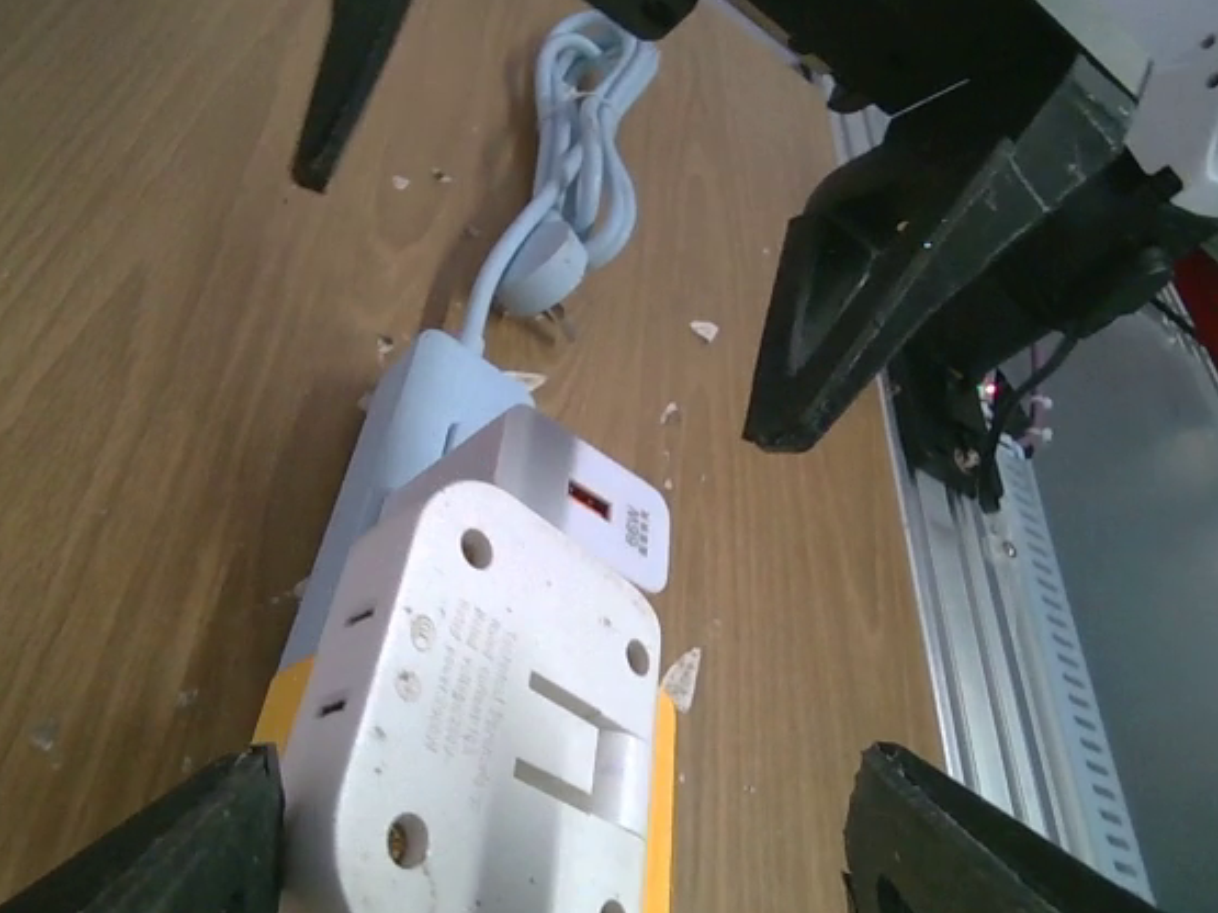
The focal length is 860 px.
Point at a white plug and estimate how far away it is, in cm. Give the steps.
Pixel: (600, 503)
Edge pixels: (445, 457), (670, 523)
Span in the image = sqrt((670 - 445)^2 + (523 - 457)^2) = 234 px
Real span ≈ 5.4 cm
Distance from the camera = focal length * real span / span in the image = 860 * 5.4 / 234 = 19.8 cm
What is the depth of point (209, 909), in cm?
7.5
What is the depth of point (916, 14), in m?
0.15
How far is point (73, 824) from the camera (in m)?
0.17
